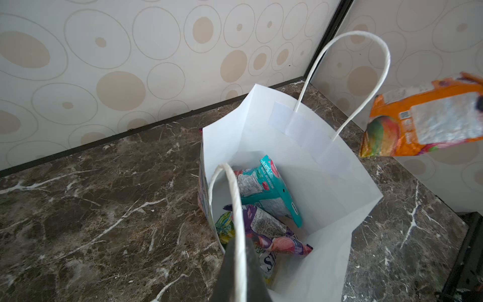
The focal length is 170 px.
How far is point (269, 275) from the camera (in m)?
0.35
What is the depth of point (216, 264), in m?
0.34
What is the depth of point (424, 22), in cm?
48.7
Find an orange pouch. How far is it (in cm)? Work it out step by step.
Position in the image: (426, 117)
Edge pixels: (414, 86), (429, 151)
Span in the image = sqrt((429 - 414)^2 + (151 - 86)^2) = 67 px
True span: about 10.1 cm
Depth = focal length * true span / span in the image = 170 * 10.1 / 67 = 25.6 cm
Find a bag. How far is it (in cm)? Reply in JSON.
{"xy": [272, 126], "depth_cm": 25.5}
